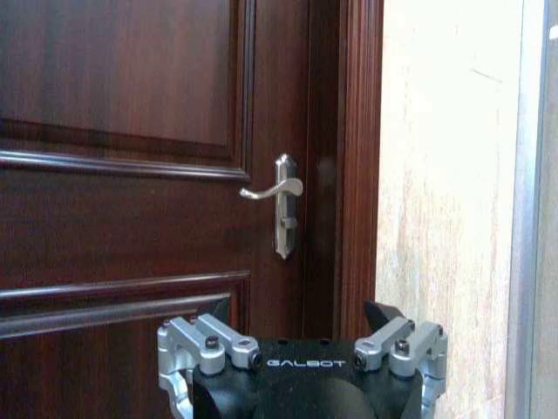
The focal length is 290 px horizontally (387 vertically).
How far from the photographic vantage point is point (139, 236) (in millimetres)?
432

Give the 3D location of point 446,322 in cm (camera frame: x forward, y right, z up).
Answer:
(61.5, 35.6, -18.1)

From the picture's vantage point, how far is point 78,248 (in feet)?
1.31

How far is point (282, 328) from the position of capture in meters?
0.55

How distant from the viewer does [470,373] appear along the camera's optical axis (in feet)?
2.17

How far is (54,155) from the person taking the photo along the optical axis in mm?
385

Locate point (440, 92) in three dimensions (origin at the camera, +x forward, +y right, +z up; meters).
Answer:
(0.589, 0.328, 0.188)

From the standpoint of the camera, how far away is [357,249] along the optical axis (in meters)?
0.48

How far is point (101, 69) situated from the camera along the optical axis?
0.41 metres

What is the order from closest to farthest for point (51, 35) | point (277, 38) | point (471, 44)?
point (51, 35), point (277, 38), point (471, 44)

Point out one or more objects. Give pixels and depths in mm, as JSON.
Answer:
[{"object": "dark wooden door", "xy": [122, 131], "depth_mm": 421}]

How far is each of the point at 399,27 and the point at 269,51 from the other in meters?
0.25

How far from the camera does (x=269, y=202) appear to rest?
1.723 feet

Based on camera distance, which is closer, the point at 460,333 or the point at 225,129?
the point at 225,129

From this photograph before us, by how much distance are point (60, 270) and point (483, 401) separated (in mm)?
900

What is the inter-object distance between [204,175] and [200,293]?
5.91 inches

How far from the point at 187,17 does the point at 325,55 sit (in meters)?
0.24

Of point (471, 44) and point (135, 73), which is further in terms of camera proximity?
point (471, 44)
